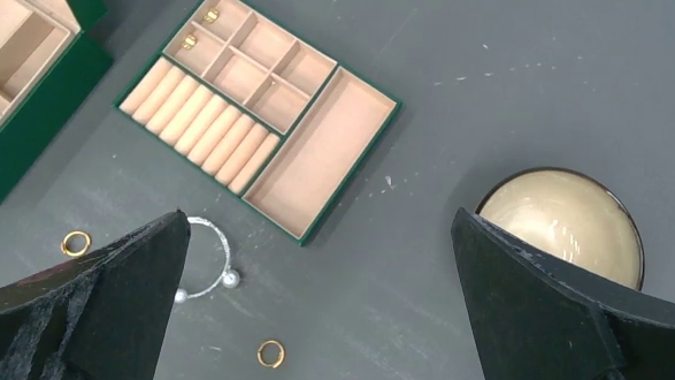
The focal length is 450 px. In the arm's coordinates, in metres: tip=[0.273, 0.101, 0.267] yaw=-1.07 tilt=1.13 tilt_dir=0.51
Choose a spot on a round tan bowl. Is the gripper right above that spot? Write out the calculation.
Round tan bowl: at (559, 210)
Where the gripper would land: (325, 260)
Offset right in the image ≈ 0.193 m
Offset up in the image ≈ 0.039 m
Image right, in the arm's axes = (cos(yaw), sin(yaw)) = (cos(-1.07), sin(-1.07)) = (0.480, -0.877)
Image up, in the arm's axes = (-sin(yaw), cos(yaw)) = (0.877, 0.480)
Move = offset right × image right + offset up × image up = 0.193 × (0.480, -0.877) + 0.039 × (0.877, 0.480) = (0.127, -0.151) m
Goal = tip + move = (0.273, 0.101) + (0.127, -0.151) = (0.400, -0.050) m
Length of the move = √(0.127² + (-0.151)²) = 0.197 m
Lined up (within 0.02 m)? 0.197 ≥ 0.02, so no
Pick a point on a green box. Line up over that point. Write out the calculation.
Green box: at (278, 122)
Where the gripper would land: (325, 260)
Offset right in the image ≈ -0.044 m
Offset up in the image ≈ 0.124 m
Image right, in the arm's axes = (cos(yaw), sin(yaw)) = (cos(-1.07), sin(-1.07)) = (0.480, -0.877)
Image up, in the arm's axes = (-sin(yaw), cos(yaw)) = (0.877, 0.480)
Move = offset right × image right + offset up × image up = -0.044 × (0.480, -0.877) + 0.124 × (0.877, 0.480) = (0.088, 0.098) m
Goal = tip + move = (0.273, 0.101) + (0.088, 0.098) = (0.361, 0.199) m
Length of the move = √(0.088² + 0.098²) = 0.132 m
Lined up already (within 0.02 m)? 0.132 ≥ 0.02, so no
